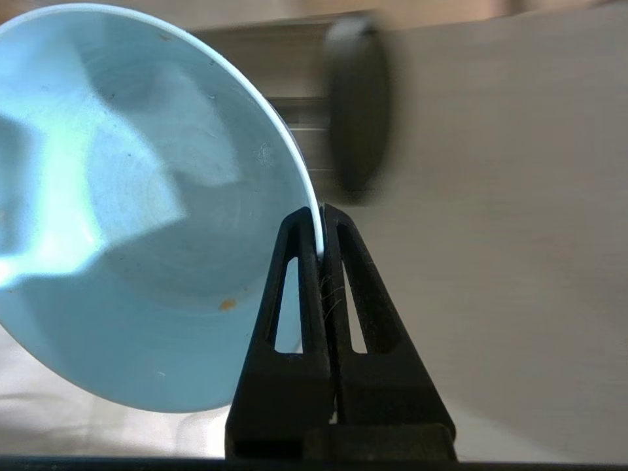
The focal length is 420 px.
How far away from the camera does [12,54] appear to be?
0.112 metres

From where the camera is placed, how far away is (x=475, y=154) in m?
0.529

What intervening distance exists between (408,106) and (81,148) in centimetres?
53.4

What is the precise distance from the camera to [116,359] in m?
0.156

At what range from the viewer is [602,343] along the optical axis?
1.253 ft

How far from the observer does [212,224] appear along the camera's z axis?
0.547 feet

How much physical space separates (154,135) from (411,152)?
0.461 metres

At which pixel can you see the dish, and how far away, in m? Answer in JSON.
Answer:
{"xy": [110, 216], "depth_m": 0.166}

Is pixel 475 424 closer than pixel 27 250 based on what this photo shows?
No

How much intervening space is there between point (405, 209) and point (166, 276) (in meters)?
0.396

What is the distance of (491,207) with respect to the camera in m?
0.485

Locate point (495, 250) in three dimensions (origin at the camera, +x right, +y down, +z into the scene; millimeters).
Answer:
(191, 16, 458)

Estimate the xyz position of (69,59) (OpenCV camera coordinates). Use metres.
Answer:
(-0.075, -0.054, 0.123)

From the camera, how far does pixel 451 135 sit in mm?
560

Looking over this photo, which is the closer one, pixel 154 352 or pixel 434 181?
pixel 154 352

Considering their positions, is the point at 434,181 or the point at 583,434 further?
the point at 434,181

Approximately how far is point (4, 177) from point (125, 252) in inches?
2.04

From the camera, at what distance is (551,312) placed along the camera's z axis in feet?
1.341
